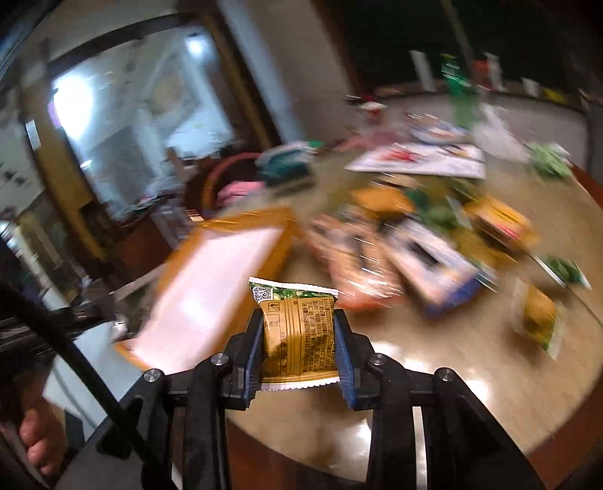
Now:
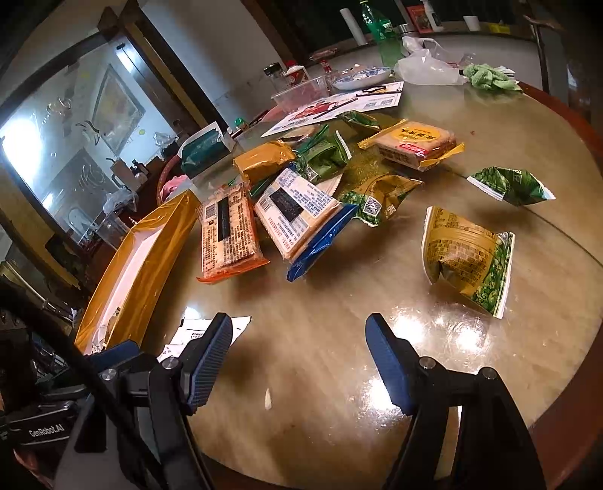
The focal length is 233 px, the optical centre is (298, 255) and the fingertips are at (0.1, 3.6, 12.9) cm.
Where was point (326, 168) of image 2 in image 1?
[441, 227]
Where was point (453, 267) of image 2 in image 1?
[538, 324]
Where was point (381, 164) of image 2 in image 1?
[476, 233]
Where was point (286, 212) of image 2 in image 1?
[424, 263]
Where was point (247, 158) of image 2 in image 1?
[370, 199]
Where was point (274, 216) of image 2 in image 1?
[413, 263]
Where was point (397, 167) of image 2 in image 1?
[487, 239]
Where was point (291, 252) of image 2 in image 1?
[436, 298]
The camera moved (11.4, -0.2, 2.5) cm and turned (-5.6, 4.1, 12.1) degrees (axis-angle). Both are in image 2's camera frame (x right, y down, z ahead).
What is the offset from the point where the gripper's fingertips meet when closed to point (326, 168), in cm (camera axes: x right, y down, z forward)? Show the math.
In image 1: (441, 227)
Lens distortion: too large to triangulate
Depth ≈ 21.6 cm
Right of the camera ≈ 2.8 cm
Down from the camera ≈ -8.5 cm
Offset = (right, down, depth) − fingertips = (2.8, -8.5, 21.6) − (0.1, 3.6, 12.9) = (2.7, -12.1, 8.7) cm
Between the fingers? no
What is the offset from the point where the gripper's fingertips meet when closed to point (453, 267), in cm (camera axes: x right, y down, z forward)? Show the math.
In image 1: (538, 324)
Lens distortion: too large to triangulate
Depth ≈ 9.6 cm
Right of the camera ≈ 7.6 cm
Down from the camera ≈ 0.6 cm
Offset = (right, down, depth) − fingertips = (7.6, 0.6, 9.6) − (0.1, 3.6, 12.9) = (7.5, -3.0, -3.3) cm
Between the fingers? no
